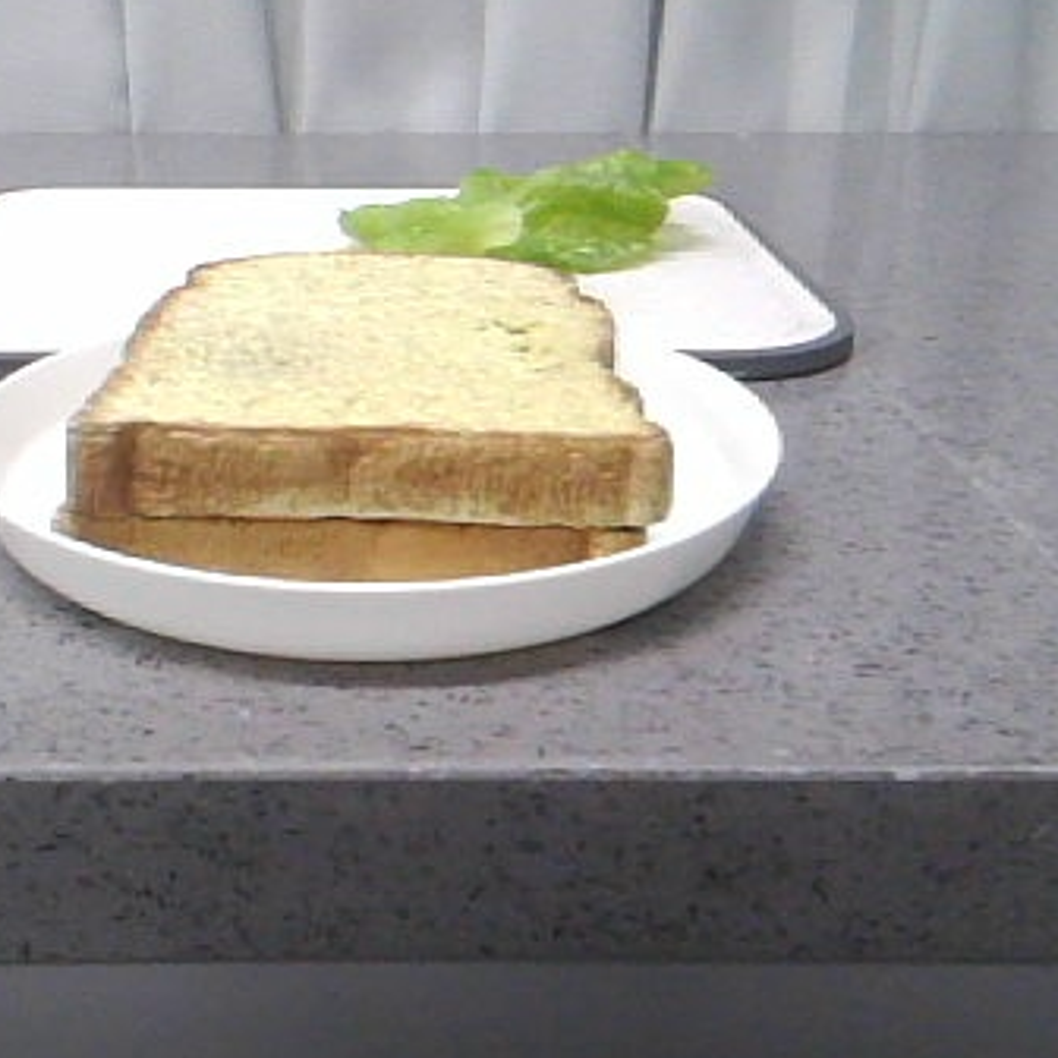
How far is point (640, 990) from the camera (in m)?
0.30
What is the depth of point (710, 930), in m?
0.27
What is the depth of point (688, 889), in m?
0.27
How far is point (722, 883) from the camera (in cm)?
26.7
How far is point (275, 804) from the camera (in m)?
0.26
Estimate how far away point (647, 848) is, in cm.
26.4
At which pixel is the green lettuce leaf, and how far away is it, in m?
(577, 215), 0.545 m
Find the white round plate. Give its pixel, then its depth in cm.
(23, 432), 37.8 cm
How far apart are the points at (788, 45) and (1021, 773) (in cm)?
67.4
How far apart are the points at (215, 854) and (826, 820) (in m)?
0.10
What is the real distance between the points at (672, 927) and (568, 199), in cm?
33.5
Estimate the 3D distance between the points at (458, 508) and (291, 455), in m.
0.03
